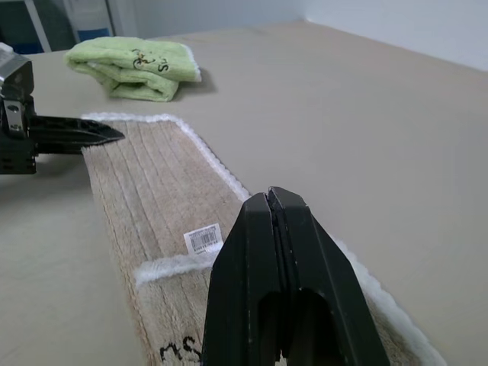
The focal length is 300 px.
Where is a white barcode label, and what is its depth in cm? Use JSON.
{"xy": [206, 239], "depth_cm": 20.5}
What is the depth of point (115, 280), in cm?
19.2
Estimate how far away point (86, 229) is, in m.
0.226
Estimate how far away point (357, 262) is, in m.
0.205
